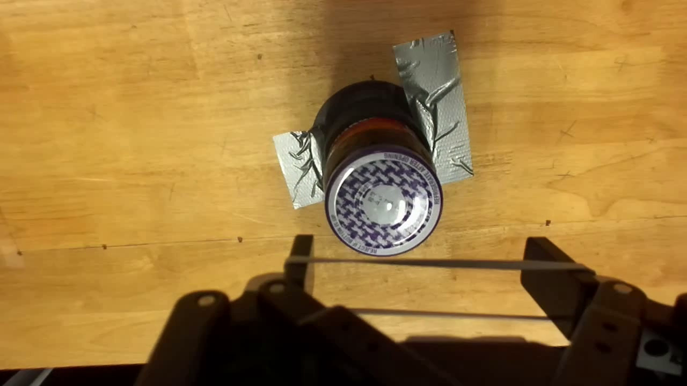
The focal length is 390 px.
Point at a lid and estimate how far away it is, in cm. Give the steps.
Pixel: (382, 186)
Opposite edges: (326, 201), (441, 201)
Size in the image = 441 − 326 = 115 px
Real size ≈ 6.4 cm
Distance = focal length × real size / size in the image = 390 × 6.4 / 115 = 21.7 cm
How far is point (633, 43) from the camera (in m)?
0.32
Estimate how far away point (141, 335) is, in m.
0.43
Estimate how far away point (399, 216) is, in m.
0.22
